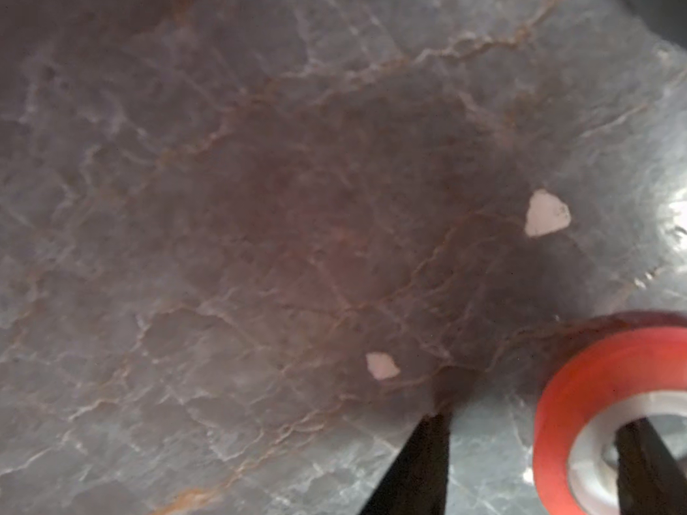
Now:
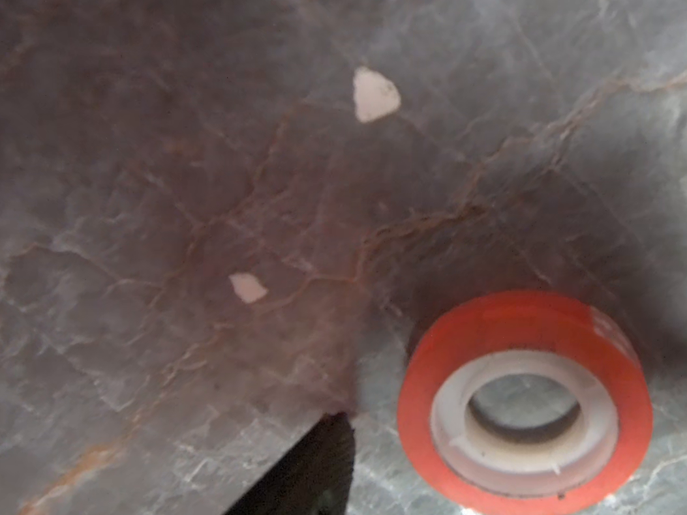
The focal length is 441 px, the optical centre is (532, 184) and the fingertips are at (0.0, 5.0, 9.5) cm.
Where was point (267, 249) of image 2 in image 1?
[409, 334]
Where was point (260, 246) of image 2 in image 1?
[403, 331]
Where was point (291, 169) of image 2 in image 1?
[451, 268]
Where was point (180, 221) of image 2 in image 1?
[330, 302]
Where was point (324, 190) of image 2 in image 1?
[478, 289]
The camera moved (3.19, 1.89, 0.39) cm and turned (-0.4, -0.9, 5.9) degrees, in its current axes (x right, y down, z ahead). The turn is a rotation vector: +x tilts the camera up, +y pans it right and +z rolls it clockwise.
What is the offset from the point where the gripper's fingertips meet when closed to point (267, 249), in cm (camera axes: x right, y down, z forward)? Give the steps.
In image 1: (409, 334)
Lens distortion: small
With the camera's turn undone = (409, 334) rotated by (0.4, 0.9, -5.9) degrees = (432, 341)
Shift in x = 432 − 267 = 165 px
Pixels from centre = 432 − 532 = -100 px
Depth = (focal length × move right − pixels from centre × move ahead) ÷ shift = (441 × 3.19 − (-100) × 0.39) ÷ 165 = (1406.79 − (-39)) ÷ 165 = 1445.79 ÷ 165 = 8.8 cm
Right of the camera = (x − centre x) × depth ÷ focal length = (267 − 532) × 8.8 ÷ 441 = -5.3 cm
Down from the camera = (y − centre y) × depth ÷ focal length = (249 − 184) × 8.8 ÷ 441 = 1.3 cm
Offset = (right, down, depth) − fingertips = (-5.3, 1.3, 8.8) − (0.0, 5.0, 9.5) = (-5.3, -3.7, -0.7) cm
Between the fingers? no
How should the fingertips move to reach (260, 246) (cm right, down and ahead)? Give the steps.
In image 1: (403, 331)
Lens distortion: small
With the camera's turn undone = (403, 331) rotated by (0.4, 0.9, -5.9) degrees = (426, 339)
Shift in x = 426 − 260 = 166 px
Pixels from centre = 426 − 532 = -106 px
Depth = (focal length × move right − pixels from centre × move ahead) ÷ shift = (441 × 3.19 − (-106) × 0.39) ÷ 166 = (1406.79 − (-41.34)) ÷ 166 = 1448.13 ÷ 166 = 8.7 cm
Right of the camera = (x − centre x) × depth ÷ focal length = (260 − 532) × 8.7 ÷ 441 = -5.4 cm
Down from the camera = (y − centre y) × depth ÷ focal length = (246 − 184) × 8.7 ÷ 441 = 1.2 cm
Offset = (right, down, depth) − fingertips = (-5.4, 1.2, 8.7) − (0.0, 5.0, 9.5) = (-5.4, -3.8, -0.8) cm
Between the fingers? no
